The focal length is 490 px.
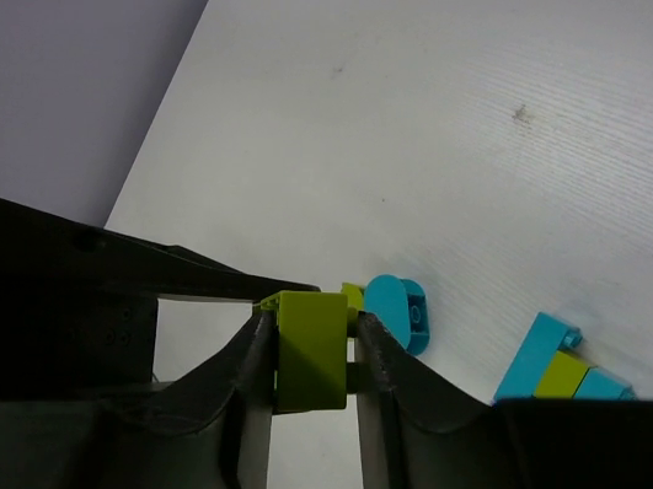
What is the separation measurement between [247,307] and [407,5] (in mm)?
326

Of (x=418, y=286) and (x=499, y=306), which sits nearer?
(x=499, y=306)

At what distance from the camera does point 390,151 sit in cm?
42.4

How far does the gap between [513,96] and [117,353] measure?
1.060 ft

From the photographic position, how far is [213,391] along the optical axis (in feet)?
0.276

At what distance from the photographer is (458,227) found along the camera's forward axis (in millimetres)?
373

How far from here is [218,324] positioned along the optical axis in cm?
52.2

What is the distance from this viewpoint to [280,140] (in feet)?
1.676

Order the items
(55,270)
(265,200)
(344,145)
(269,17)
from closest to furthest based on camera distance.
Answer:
1. (55,270)
2. (344,145)
3. (265,200)
4. (269,17)

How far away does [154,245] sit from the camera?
16.6 centimetres

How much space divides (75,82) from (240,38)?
23.6 centimetres

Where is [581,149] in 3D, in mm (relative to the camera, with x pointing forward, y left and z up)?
(329, -171, 64)

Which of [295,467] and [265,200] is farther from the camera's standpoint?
[265,200]

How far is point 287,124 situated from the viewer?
51.0 cm

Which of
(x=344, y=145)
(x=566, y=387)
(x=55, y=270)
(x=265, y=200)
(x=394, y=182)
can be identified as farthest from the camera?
(x=265, y=200)

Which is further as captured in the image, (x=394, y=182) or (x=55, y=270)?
(x=394, y=182)

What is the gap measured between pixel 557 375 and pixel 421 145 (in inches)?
8.19

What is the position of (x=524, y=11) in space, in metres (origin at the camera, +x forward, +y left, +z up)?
(0.371, -0.150, 0.177)

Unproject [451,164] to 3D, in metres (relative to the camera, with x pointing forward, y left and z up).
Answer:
(0.386, -0.099, 0.063)

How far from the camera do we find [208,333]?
0.530 m

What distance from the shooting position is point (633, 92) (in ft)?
1.035

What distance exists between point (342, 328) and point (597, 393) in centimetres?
21.1

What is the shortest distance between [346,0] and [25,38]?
15.49 inches
